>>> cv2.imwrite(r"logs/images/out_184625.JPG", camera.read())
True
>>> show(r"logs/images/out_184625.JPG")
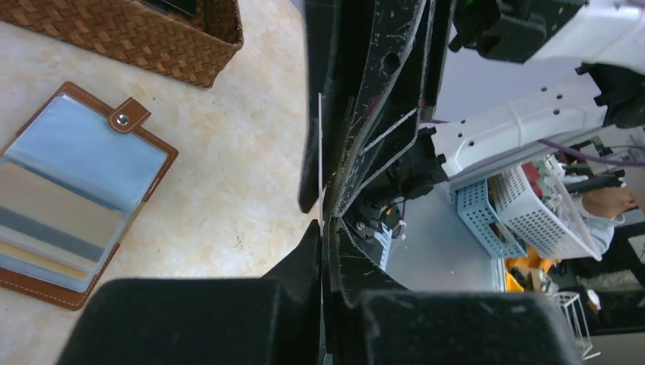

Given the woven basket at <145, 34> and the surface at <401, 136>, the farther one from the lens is the woven basket at <145, 34>.
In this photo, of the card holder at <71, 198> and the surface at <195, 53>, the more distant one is the surface at <195, 53>.
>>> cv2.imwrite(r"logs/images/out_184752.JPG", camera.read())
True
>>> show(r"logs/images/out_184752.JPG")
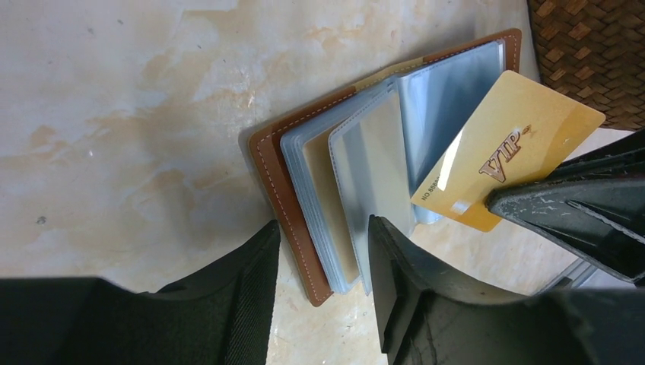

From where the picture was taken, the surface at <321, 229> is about 150 mm away.
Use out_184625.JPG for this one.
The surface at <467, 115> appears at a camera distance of 757 mm.
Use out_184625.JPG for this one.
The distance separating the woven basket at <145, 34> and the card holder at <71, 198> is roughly 170 mm.
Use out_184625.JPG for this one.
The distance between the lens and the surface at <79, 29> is 297 mm.
